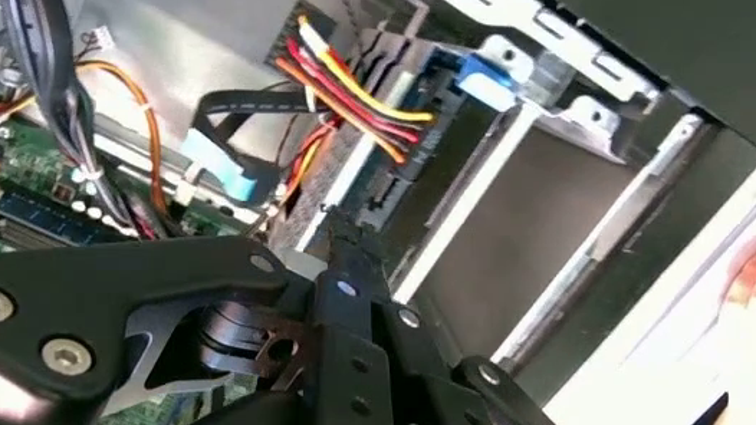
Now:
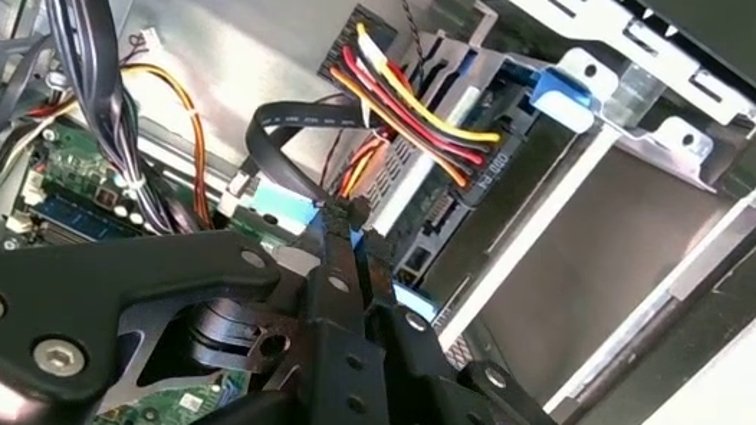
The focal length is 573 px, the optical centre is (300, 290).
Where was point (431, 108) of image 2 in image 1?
[372, 94]
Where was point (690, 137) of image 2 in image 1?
[598, 114]
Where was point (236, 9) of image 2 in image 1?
[185, 7]
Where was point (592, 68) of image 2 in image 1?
[510, 53]
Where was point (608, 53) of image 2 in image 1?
[522, 39]
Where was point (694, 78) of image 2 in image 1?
[596, 60]
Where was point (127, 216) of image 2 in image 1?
[85, 210]
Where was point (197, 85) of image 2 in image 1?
[149, 81]
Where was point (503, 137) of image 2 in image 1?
[435, 116]
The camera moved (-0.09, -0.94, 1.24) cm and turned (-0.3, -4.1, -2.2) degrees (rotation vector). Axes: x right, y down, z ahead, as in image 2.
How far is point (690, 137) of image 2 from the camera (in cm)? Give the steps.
Same point in image 1: (598, 114)
Lens distortion: small
Corrected for the turn = (598, 114) rotated by (0.3, 4.1, 2.2) degrees = (660, 116)
Parallax in x = 660 - 690 = -30 px
Pixels from centre = 660 - 300 = 360 px
Depth = (focal length * move right - pixels from centre * move ahead) / parallax = (573 * (-0.09) - 360 * 1.24) / (-30) = (-51.57 - 446.4) / (-30) = -497.97 / (-30) = 16.6 cm
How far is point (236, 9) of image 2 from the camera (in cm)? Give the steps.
Same point in image 1: (185, 7)
Lens distortion: small
Corrected for the turn = (185, 7) rotated by (0.3, 4.1, 2.2) degrees = (238, 3)
Parallax in y = 3 - 9 = -6 px, too small to triangulate
Estimated depth ≈ 28.6 cm
